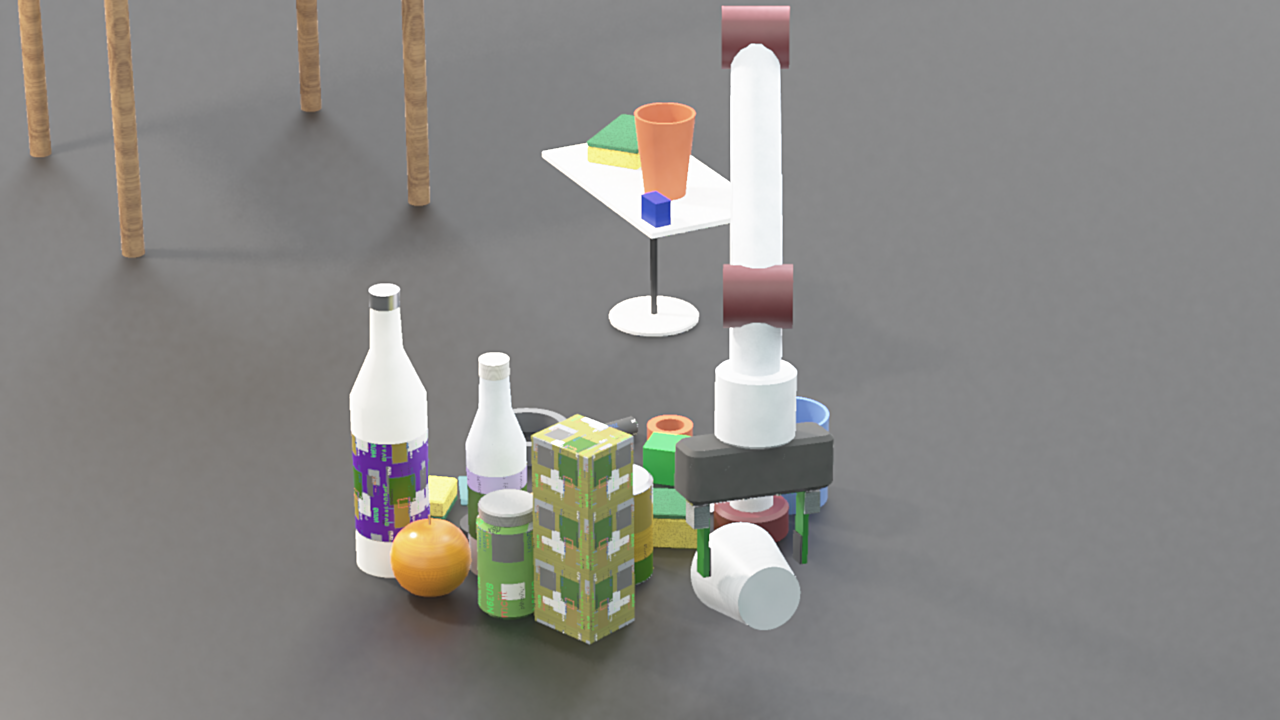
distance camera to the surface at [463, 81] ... 16ft
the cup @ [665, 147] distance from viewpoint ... 13ft
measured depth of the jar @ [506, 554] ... 12ft
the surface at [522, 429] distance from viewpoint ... 13ft
